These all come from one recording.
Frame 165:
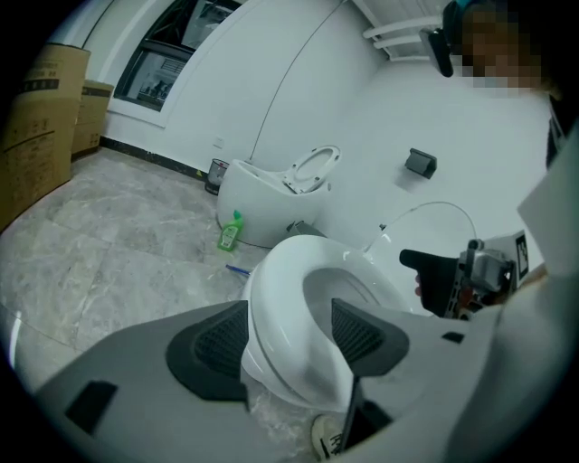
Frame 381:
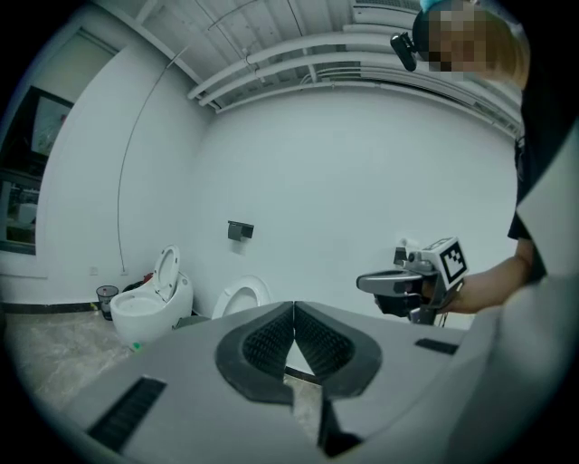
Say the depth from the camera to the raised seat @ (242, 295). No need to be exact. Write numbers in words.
Sixty-six centimetres.
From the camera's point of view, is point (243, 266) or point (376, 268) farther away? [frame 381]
Point (243, 266).
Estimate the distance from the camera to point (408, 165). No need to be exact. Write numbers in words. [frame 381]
Seventy-one centimetres.
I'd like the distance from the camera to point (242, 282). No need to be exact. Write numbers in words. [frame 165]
Sixty centimetres.
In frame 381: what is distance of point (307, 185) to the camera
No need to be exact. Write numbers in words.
Ninety-two centimetres.
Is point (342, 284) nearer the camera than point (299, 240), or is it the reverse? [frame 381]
Point (342, 284).
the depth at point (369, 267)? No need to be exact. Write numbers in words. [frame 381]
Seventy-four centimetres.
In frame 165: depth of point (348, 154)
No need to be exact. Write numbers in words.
One hundred ten centimetres.
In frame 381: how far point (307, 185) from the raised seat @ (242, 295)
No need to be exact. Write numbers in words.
Eighty centimetres.
